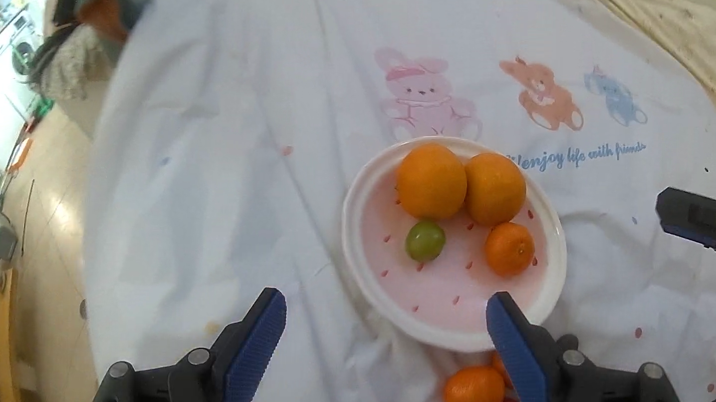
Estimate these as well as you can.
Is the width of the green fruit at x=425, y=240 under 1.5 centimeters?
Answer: No
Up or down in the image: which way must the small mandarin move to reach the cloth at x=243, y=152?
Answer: Up
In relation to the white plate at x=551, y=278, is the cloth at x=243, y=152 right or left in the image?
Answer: Left
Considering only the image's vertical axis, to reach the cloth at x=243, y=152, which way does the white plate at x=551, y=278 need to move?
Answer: Up
